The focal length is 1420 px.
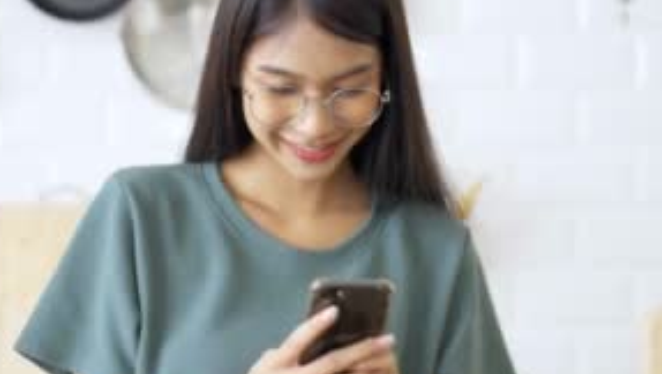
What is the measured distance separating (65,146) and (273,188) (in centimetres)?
68

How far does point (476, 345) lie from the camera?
133cm

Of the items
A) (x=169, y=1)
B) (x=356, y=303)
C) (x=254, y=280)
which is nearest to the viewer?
(x=356, y=303)

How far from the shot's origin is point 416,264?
132 centimetres

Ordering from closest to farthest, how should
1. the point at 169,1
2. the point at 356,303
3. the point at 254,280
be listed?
the point at 356,303
the point at 254,280
the point at 169,1

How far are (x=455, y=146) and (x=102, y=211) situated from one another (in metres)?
0.77

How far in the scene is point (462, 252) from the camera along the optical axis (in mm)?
1347

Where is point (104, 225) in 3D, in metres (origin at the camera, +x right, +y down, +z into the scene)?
(-0.20, 0.03, 1.28)

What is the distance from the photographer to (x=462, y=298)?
1333 millimetres

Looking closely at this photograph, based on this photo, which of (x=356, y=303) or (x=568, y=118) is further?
(x=568, y=118)

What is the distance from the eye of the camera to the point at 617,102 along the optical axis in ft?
6.41

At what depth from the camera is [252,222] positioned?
1293mm

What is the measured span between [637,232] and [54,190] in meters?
0.80

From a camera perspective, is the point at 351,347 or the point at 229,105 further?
the point at 229,105

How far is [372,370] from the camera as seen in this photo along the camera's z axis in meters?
1.10

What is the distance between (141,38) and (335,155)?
76 centimetres

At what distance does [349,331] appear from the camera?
1076mm

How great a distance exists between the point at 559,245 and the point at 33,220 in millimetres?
718

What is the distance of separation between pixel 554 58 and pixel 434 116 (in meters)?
0.18

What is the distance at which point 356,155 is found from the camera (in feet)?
4.49

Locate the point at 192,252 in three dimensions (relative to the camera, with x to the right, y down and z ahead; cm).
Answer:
(-13, 6, 128)

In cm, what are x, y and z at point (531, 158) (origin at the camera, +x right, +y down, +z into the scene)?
(28, -4, 195)

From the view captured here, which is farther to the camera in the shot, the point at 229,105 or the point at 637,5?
the point at 637,5
